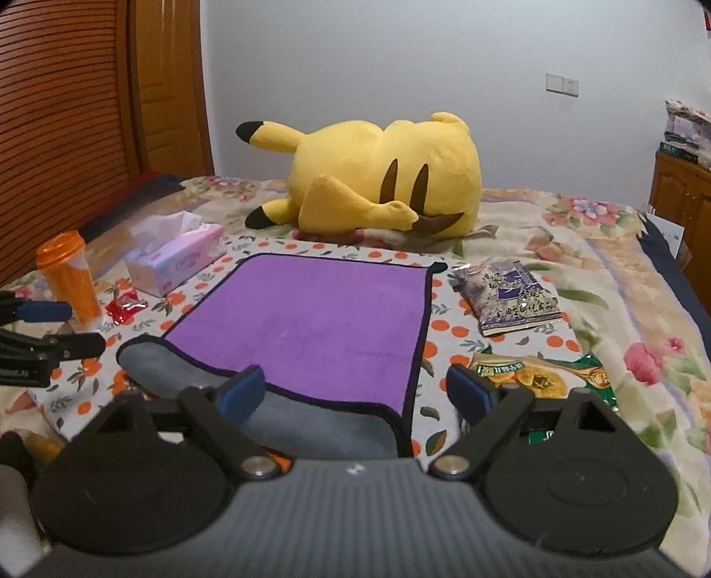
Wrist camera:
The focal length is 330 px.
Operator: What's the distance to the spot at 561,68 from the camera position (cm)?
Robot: 105.1 cm.
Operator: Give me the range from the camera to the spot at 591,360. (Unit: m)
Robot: 0.249 m.
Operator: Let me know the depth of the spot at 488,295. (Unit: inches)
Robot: 14.4 in.
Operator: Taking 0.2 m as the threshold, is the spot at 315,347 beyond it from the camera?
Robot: Yes.
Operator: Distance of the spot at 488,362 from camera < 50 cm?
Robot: Yes.
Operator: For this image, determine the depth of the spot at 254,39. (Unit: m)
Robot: 1.380 m.
